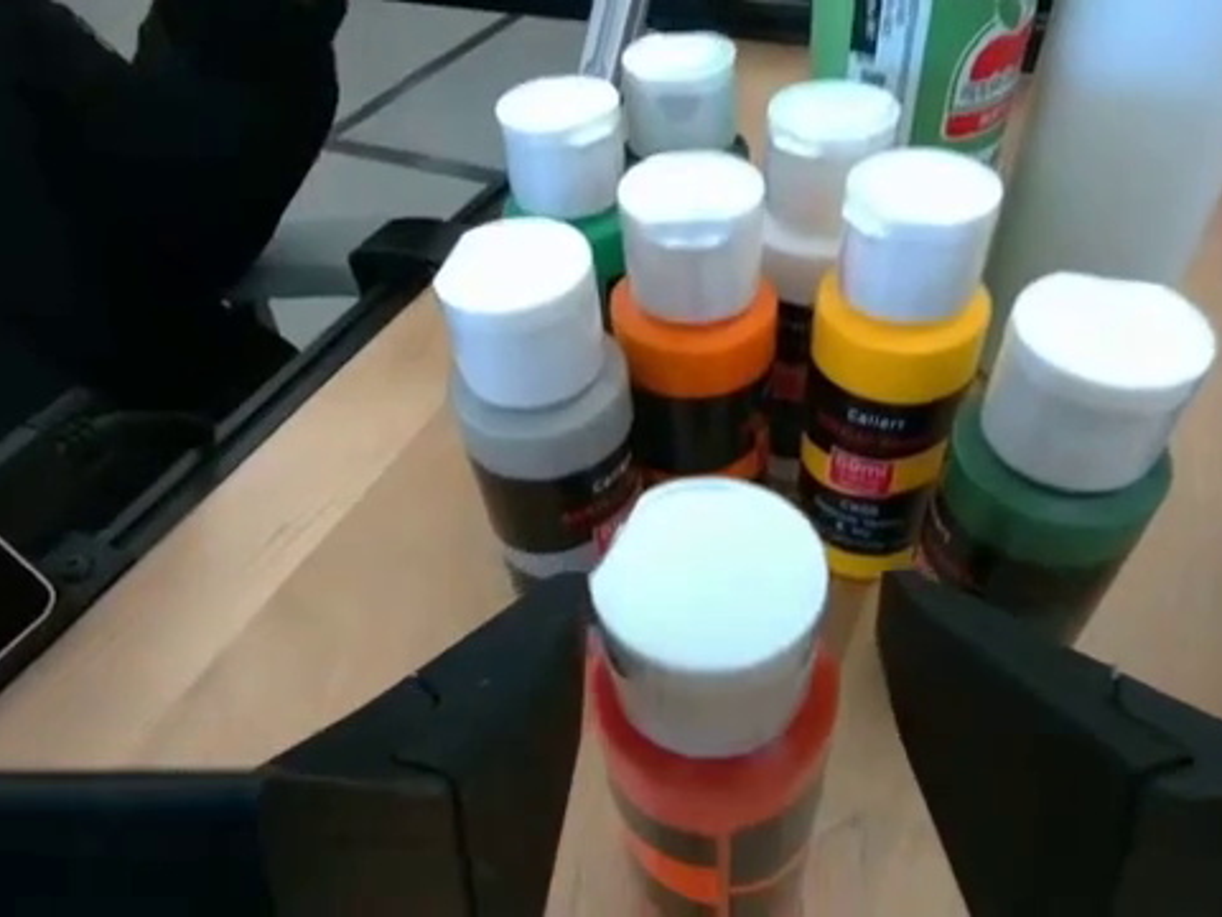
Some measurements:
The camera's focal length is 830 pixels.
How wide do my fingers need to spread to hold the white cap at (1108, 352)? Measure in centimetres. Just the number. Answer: 2.6
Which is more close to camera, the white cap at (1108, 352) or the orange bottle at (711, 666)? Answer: orange bottle
